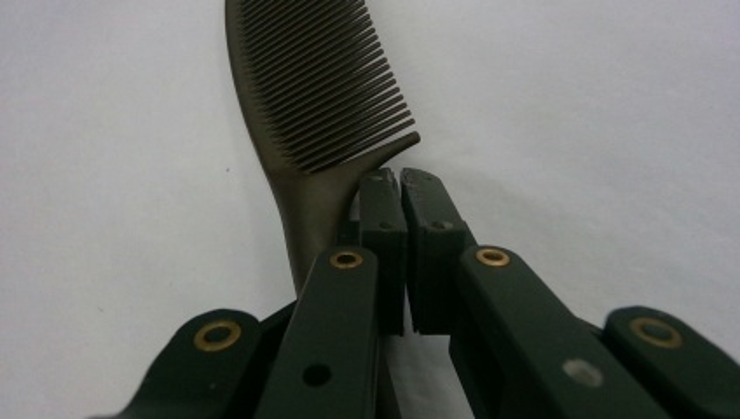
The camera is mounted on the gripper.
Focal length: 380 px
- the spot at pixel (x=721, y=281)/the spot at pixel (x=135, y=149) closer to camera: The spot at pixel (x=721, y=281).
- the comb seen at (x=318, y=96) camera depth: 109 mm.
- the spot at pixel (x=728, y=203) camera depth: 97 mm.
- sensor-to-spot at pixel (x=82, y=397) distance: 115 mm.
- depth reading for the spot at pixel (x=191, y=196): 126 mm.
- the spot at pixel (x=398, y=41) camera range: 125 mm.
